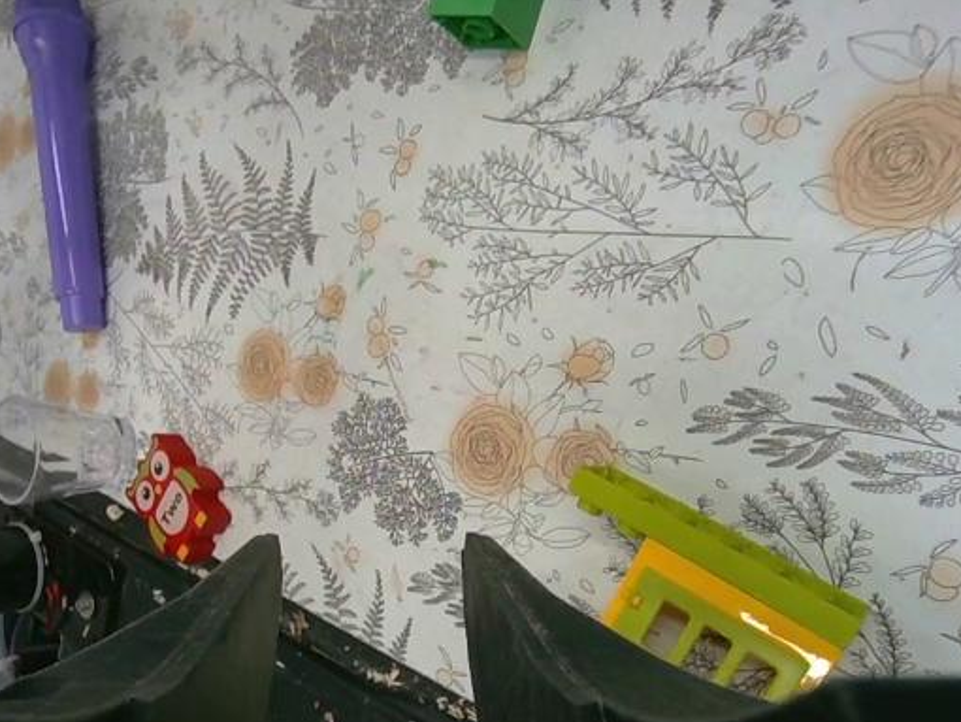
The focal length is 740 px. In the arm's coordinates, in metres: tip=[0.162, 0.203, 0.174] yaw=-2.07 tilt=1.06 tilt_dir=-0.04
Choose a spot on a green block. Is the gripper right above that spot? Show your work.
Green block: at (487, 23)
Where the gripper would land: (613, 523)
Offset right in the image: about -0.051 m
Offset up in the image: about 0.196 m
Image right, in the arm's axes = (cos(yaw), sin(yaw)) = (cos(-2.07), sin(-2.07)) = (-0.479, -0.878)
Image up, in the arm's axes = (-sin(yaw), cos(yaw)) = (0.878, -0.479)
Move = offset right * image right + offset up * image up = -0.051 * (-0.479, -0.878) + 0.196 * (0.878, -0.479) = (0.197, -0.049) m
Goal = tip + move = (0.162, 0.203) + (0.197, -0.049) = (0.359, 0.154) m
Length of the move = sqrt(0.197^2 + (-0.049)^2) = 0.203 m
Lined up (within 0.02 m)? 0.203 >= 0.02, so no
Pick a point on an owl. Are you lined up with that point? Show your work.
Owl: at (174, 491)
Where the gripper would land: (613, 523)
Offset right in the image: about -0.258 m
Offset up in the image: about 0.009 m
Image right, in the arm's axes = (cos(yaw), sin(yaw)) = (cos(-2.07), sin(-2.07)) = (-0.479, -0.878)
Image up, in the arm's axes = (-sin(yaw), cos(yaw)) = (0.878, -0.479)
Move = offset right * image right + offset up * image up = -0.258 * (-0.479, -0.878) + 0.009 * (0.878, -0.479) = (0.131, 0.222) m
Goal = tip + move = (0.162, 0.203) + (0.131, 0.222) = (0.293, 0.425) m
Length of the move = sqrt(0.131^2 + 0.222^2) = 0.258 m
Lined up (within 0.02 m)? 0.258 >= 0.02, so no
